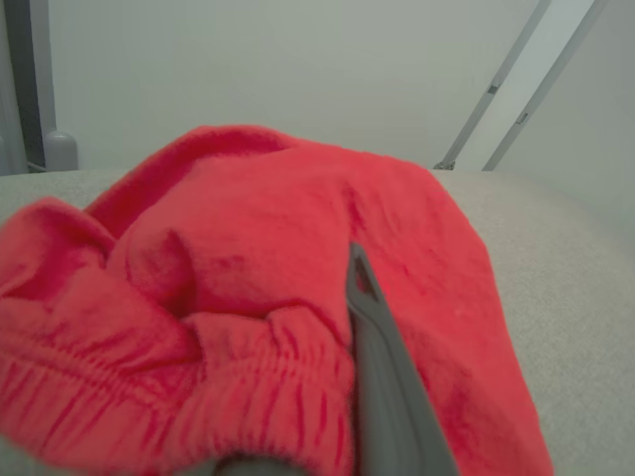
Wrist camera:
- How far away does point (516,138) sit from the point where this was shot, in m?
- approx. 0.994 metres
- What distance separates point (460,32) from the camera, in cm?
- approx. 73.6 centimetres
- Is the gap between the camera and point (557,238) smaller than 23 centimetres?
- no
